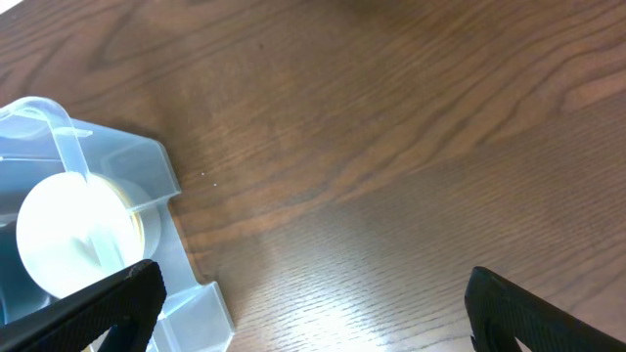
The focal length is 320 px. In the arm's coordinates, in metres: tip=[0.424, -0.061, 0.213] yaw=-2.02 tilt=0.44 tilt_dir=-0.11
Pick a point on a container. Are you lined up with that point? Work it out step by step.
Container: at (197, 331)
Going straight down, the gripper lands at: (345, 206)
Error right in the picture ≈ -0.160 m
Error up in the picture ≈ -0.143 m
Picture right, in the arm's axes = (cos(yaw), sin(yaw)) = (cos(-2.02), sin(-2.02)) = (-0.434, -0.901)
Picture up, in the arm's axes = (-sin(yaw), cos(yaw)) = (0.901, -0.434)
Move = error right * picture right + error up * picture up = -0.160 * (-0.434, -0.901) + (-0.143) * (0.901, -0.434) = (-0.059, 0.206) m
Goal = tip + move = (0.424, -0.061) + (-0.059, 0.206) = (0.365, 0.145) m
Length of the move = sqrt((-0.059)^2 + 0.206^2) = 0.214 m
Lined up (within 0.02 m)? 0.214 >= 0.02, so no
